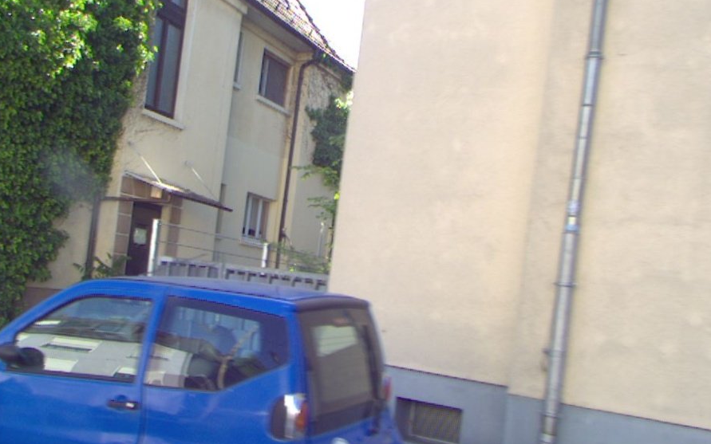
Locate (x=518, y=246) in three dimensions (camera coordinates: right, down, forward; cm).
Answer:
(140, 22, 710)

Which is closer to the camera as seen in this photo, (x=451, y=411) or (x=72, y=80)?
(x=451, y=411)

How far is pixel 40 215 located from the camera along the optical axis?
37.8 feet

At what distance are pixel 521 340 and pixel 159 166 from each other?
9.01 m

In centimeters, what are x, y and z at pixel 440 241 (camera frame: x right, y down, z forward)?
(77, 18, 738)

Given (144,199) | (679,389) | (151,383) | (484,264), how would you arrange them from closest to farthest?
1. (151,383)
2. (679,389)
3. (484,264)
4. (144,199)

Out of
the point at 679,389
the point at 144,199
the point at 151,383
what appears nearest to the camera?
the point at 151,383

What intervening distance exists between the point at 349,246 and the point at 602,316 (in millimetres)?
2520

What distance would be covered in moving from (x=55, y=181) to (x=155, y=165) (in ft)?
7.83

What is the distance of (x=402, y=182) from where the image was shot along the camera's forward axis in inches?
299

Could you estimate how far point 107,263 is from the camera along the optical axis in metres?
12.7

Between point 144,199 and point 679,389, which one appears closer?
point 679,389

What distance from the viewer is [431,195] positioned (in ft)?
24.5

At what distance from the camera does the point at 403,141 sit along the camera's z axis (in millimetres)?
7630

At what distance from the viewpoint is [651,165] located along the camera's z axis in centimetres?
613

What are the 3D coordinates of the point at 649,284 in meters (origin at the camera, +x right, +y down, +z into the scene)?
(2.13, 0.45, 6.06)

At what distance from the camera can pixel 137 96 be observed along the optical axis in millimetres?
13165

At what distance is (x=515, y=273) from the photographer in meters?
7.09

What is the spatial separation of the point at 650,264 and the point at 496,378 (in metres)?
1.66

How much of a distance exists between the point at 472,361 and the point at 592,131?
2153 millimetres

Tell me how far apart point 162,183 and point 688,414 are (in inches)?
382

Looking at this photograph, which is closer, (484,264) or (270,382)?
(270,382)

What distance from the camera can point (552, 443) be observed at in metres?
5.99
